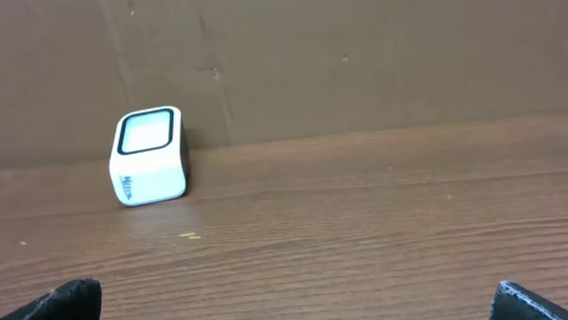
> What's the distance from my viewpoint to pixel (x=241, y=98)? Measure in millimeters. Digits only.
633
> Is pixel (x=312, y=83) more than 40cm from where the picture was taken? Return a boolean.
True
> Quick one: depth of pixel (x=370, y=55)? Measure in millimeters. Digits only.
584
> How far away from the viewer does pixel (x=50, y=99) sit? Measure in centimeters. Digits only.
66.6
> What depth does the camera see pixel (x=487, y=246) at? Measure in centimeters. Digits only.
36.4
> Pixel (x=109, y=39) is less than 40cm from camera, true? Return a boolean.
False
